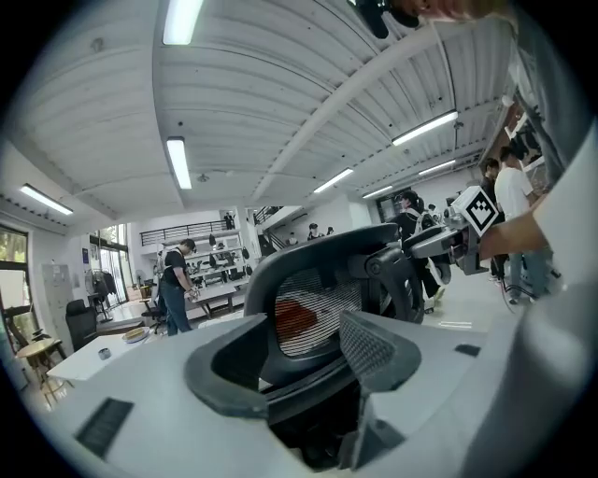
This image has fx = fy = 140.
The picture puts the spot at pixel (265, 193) at a depth of 3.98m.
Out of the spot at pixel (229, 119) and the spot at pixel (284, 228), closest to the camera is the spot at pixel (229, 119).
The spot at pixel (259, 199) appears at a camera distance of 4.12m.
Depth-wise, of the spot at pixel (251, 157) and the spot at pixel (181, 193), the nearer is the spot at pixel (251, 157).
A string stretched from the spot at pixel (229, 119) to the spot at pixel (181, 193) would measure 2.29m.
Relative to the camera, the spot at pixel (386, 142) sits at a depth of 2.38m.
